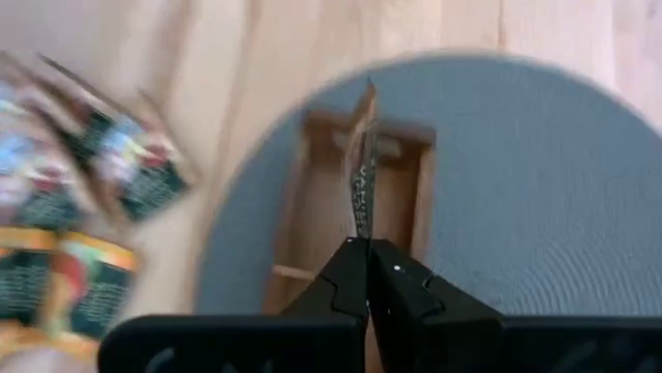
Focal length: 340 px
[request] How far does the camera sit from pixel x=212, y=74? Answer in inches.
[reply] 9.4 inches
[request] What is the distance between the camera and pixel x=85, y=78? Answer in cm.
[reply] 23.3 centimeters
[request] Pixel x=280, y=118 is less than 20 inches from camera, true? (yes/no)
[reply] Yes
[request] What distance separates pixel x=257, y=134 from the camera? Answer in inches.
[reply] 9.1 inches
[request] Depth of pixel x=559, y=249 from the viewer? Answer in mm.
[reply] 224 millimeters
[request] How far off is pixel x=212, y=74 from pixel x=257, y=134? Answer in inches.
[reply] 2.2 inches
